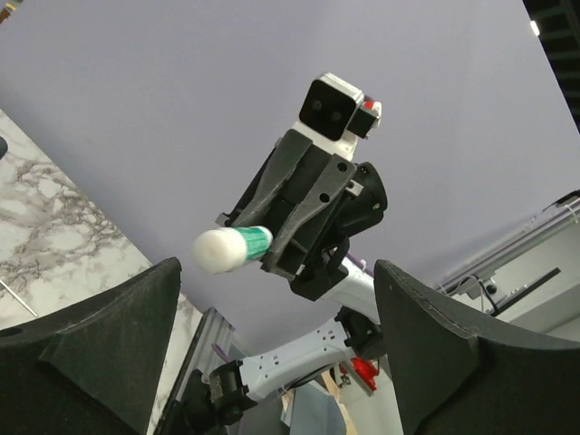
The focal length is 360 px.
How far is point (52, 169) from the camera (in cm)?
74.8
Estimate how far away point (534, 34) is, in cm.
67.5
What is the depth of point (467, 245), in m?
0.85
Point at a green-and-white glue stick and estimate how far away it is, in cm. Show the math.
Location: (234, 248)
Opposite edges: (229, 228), (237, 267)
Apparent size = √((237 − 229)² + (267 − 228)²) = 40 px
Actual size ≈ 1.7 cm
Depth = focal length × actual size ÷ apparent size = 360 × 1.7 ÷ 40 = 15.3 cm
